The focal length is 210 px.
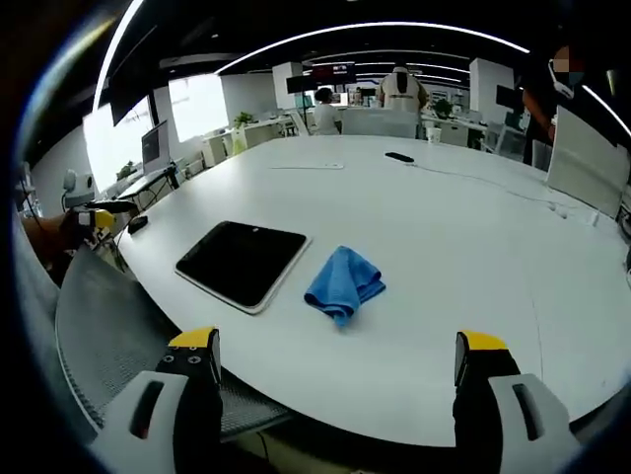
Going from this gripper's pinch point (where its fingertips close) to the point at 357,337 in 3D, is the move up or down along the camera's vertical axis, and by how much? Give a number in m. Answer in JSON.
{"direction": "down", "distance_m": 0.048}

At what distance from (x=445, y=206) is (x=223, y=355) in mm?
471

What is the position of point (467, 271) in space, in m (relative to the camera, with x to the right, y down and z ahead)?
(0.205, 0.045, 0.249)

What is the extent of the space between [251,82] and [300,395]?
6.42 m

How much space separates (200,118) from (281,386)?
17.688ft

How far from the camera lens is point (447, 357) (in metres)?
0.16

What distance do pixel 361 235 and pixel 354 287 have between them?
0.414 feet

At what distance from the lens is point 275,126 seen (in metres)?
3.88

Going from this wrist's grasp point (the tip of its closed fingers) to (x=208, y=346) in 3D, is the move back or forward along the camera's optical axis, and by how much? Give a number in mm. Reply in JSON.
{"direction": "back", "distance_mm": 46}

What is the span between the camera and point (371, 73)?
440.5 cm

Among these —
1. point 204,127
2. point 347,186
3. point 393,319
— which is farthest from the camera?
point 204,127

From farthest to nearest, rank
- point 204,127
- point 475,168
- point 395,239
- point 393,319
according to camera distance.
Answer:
point 204,127, point 475,168, point 395,239, point 393,319

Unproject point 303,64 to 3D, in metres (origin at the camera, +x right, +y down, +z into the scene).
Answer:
(-0.705, -5.262, 4.552)

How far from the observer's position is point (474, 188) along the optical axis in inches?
18.16

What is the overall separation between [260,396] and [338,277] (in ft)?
0.53

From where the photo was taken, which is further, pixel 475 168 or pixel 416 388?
pixel 475 168

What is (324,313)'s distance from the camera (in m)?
0.23

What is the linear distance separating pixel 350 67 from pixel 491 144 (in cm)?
215.4

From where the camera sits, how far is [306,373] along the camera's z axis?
174mm

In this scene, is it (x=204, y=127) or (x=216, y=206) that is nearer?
(x=216, y=206)

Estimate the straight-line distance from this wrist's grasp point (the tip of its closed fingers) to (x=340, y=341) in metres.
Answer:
0.09

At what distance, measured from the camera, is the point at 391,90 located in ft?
5.87

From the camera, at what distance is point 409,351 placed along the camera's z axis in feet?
0.59

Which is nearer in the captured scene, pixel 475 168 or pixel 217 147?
pixel 475 168

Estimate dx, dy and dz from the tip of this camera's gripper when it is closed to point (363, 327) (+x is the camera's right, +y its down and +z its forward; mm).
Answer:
(29, 40, 84)

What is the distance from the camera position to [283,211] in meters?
0.43

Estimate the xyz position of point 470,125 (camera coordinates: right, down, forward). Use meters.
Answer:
(2.040, -1.618, 2.081)
